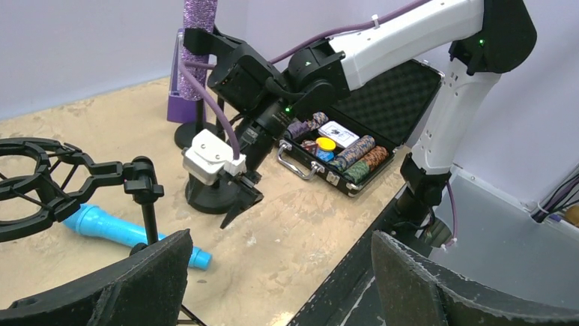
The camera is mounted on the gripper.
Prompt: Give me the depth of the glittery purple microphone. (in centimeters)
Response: 42.1 cm

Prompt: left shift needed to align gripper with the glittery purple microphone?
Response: yes

